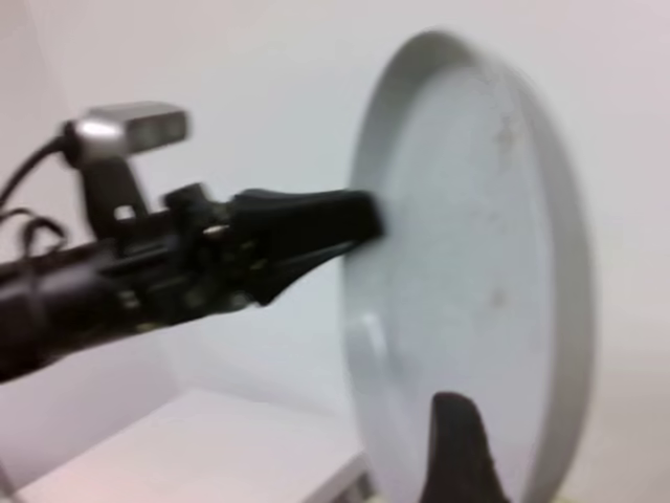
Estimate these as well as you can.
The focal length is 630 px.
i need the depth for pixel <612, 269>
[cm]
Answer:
Approx. 55.3 cm.
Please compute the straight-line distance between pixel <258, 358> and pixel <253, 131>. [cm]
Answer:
Approx. 44.4 cm.
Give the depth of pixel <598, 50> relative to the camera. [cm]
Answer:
Approx. 49.1 cm.
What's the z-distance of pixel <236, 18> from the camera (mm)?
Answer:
Approx. 783 mm.
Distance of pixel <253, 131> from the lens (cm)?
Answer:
Approx. 84.3 cm.
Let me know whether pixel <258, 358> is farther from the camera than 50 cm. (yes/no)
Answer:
Yes.
